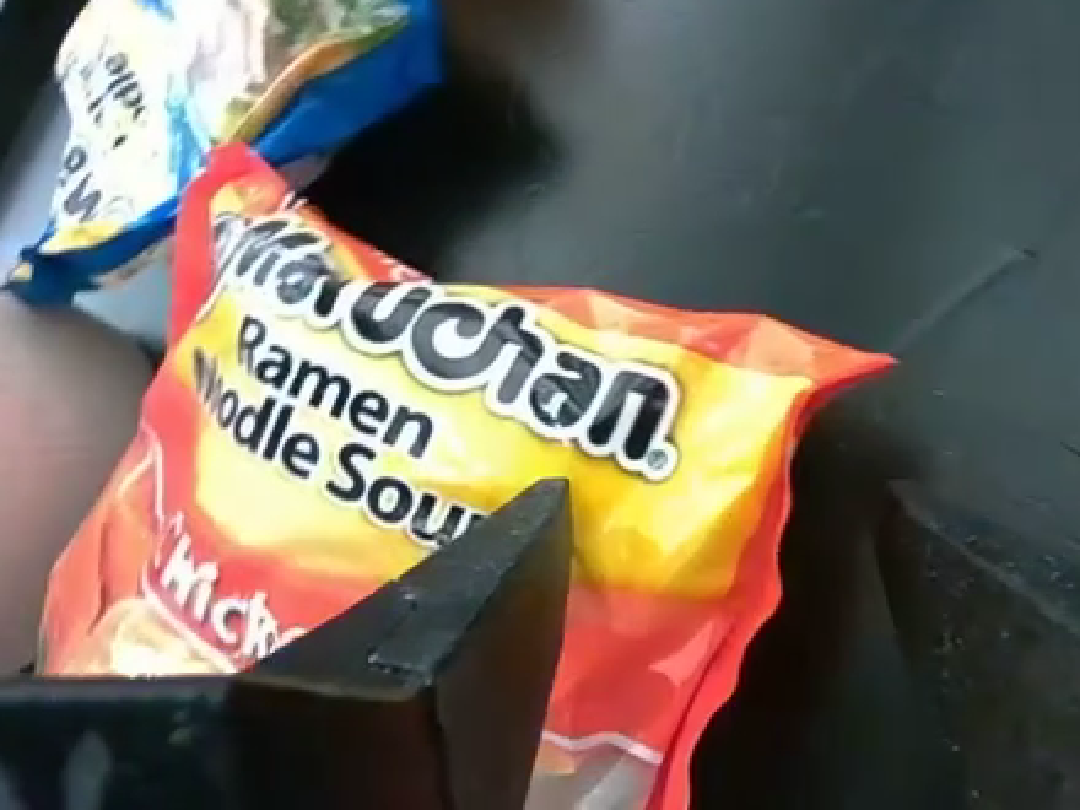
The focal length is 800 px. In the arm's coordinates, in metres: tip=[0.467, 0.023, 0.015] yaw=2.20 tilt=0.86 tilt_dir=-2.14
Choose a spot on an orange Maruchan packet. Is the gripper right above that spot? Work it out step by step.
Orange Maruchan packet: pixel (477, 457)
Where the gripper would land: (728, 514)
Offset right in the picture ≈ -0.027 m
Offset up in the picture ≈ 0.006 m
Picture right, in the arm's axes = (cos(yaw), sin(yaw)) = (cos(2.20), sin(2.20)) = (-0.589, 0.808)
Picture up, in the arm's axes = (-sin(yaw), cos(yaw)) = (-0.808, -0.589)
Move = offset right · picture right + offset up · picture up = -0.027 · (-0.589, 0.808) + 0.006 · (-0.808, -0.589) = (0.011, -0.025) m
New position = tip + move = (0.467, 0.023) + (0.011, -0.025) = (0.478, -0.002) m
Distance to move = √(0.011² + (-0.025)²) = 0.027 m
Lined up (within 0.02 m)? 0.027 ≥ 0.02, so no
